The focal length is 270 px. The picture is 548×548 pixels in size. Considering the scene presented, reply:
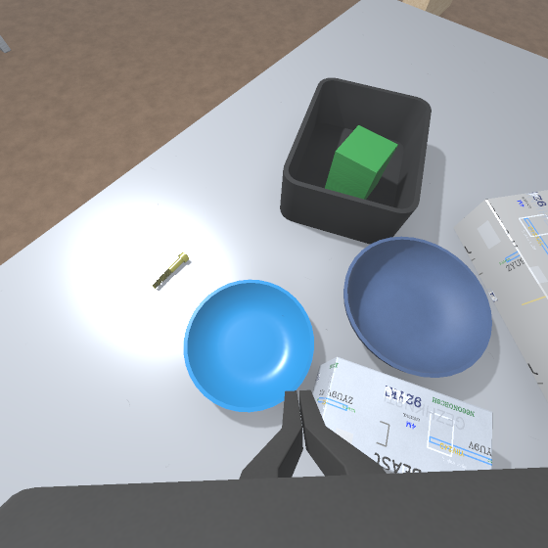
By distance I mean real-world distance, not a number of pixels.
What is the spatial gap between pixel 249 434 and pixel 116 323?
0.145 m

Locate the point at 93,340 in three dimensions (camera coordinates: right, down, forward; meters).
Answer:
(-0.153, 0.056, 0.231)

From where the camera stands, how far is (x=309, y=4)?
1783 mm

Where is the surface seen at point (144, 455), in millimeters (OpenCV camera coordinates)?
(-95, 132, 199)

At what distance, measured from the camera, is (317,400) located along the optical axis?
0.188m

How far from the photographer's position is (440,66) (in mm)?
407

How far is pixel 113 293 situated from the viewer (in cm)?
24.8

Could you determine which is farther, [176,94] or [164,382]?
[176,94]

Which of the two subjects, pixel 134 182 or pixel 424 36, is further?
pixel 424 36

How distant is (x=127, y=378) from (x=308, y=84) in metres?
0.417

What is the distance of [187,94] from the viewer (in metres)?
1.381

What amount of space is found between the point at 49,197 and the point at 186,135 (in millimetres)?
1116

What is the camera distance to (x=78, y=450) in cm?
19.9

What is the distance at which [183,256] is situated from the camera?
0.255m

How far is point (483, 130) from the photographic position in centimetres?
35.3

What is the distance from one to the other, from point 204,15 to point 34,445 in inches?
90.36

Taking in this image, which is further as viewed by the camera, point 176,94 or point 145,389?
point 176,94
